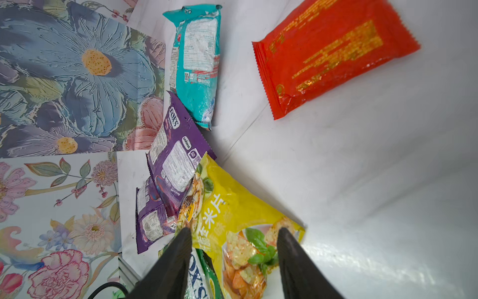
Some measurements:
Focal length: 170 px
Would a gripper moving from the purple pouch located at column 180, row 146 to the orange-red packet located at column 334, row 38 need to go leftward in the frame? No.
Cropping in from just one edge, from which edge, top or bottom, would the purple pouch located at column 180, row 146 survive longer than the yellow pouch located at column 234, row 224? Bottom.
Listing them left to right as the camera sees them, which should I name first, the orange-red packet located at column 334, row 38 or the purple pouch located at column 180, row 146? The purple pouch.
If a photographer sorted just the purple pouch located at column 180, row 146 and the orange-red packet located at column 334, row 38 into near and far layers, would the orange-red packet located at column 334, row 38 go in the foreground or the background? The foreground.
If both were the same real size, which would look smaller in the photo: the purple pouch located at column 180, row 146 or the orange-red packet located at column 334, row 38? The purple pouch.
